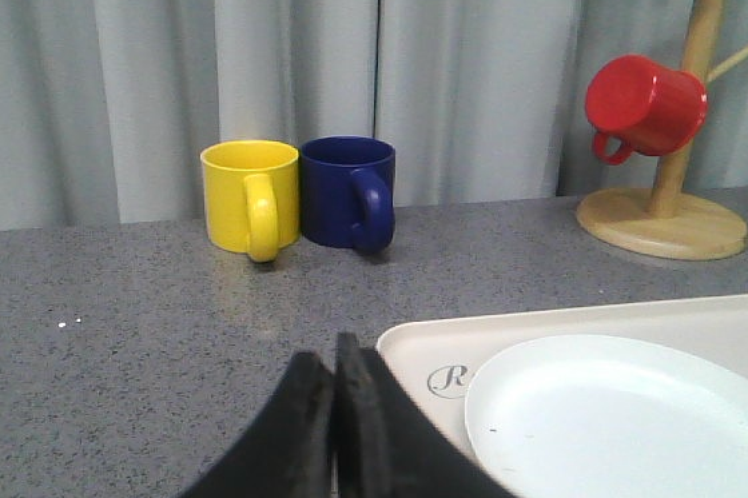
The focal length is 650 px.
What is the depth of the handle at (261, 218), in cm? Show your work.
True span ≈ 7.3 cm
Opposite edges: (259, 174), (264, 260)
Apparent span = √((264 - 259)² + (260 - 174)²) = 86 px
Depth = focal length · true span / apparent span = 650 · 7.3 / 86 = 55.2 cm
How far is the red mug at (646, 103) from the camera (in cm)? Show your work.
True span ≈ 8.7 cm
Opposite edges: (637, 54), (656, 155)
Apparent span = √((656 - 637)² + (155 - 54)²) = 103 px
Depth = focal length · true span / apparent span = 650 · 8.7 / 103 = 54.9 cm
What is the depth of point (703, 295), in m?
0.520
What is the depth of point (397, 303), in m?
0.510
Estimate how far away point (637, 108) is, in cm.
52.1
